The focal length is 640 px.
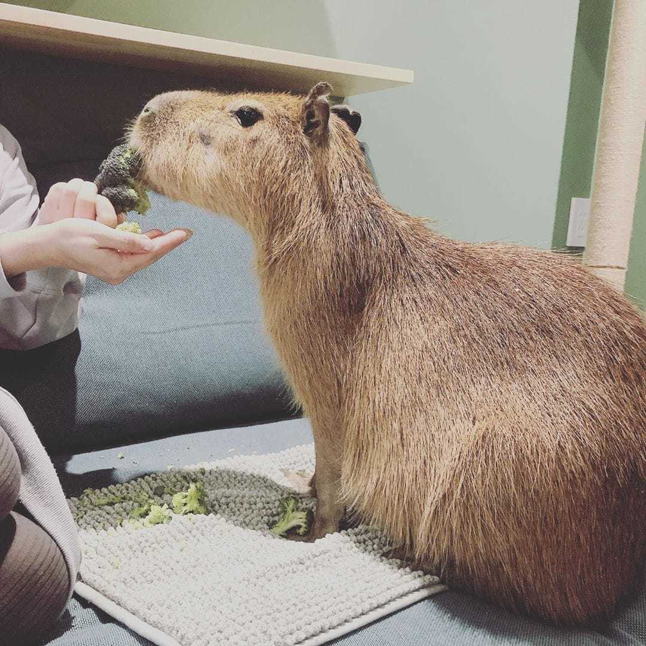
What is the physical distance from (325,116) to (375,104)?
1.35 meters

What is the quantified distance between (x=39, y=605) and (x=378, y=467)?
507 mm

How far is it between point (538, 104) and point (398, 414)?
1589 millimetres

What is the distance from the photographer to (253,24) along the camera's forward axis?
202 cm

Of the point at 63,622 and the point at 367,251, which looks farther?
the point at 367,251

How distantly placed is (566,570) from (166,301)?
44.6 inches

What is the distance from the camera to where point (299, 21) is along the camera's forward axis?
2.10 meters

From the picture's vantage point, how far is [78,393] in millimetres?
1425

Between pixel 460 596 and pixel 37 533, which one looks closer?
pixel 37 533

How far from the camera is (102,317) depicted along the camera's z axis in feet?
5.03

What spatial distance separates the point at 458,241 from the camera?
3.69 ft

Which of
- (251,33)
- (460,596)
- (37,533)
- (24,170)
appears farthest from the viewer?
(251,33)

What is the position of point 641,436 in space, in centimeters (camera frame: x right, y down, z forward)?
(45, 16, 91)

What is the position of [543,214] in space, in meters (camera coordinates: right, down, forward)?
(0.77, -0.38, 2.23)

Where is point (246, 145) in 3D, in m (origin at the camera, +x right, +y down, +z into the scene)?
(-0.13, -0.30, 1.08)

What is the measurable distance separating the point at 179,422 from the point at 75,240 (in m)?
0.68

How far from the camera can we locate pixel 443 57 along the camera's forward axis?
2248mm

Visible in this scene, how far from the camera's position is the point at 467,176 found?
2.28 metres

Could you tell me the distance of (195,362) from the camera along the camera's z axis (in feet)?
5.29

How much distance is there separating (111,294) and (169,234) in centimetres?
55

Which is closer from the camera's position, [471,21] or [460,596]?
[460,596]

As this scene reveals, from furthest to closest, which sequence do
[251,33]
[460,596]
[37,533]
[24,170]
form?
[251,33], [24,170], [460,596], [37,533]

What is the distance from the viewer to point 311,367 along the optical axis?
1.08 meters
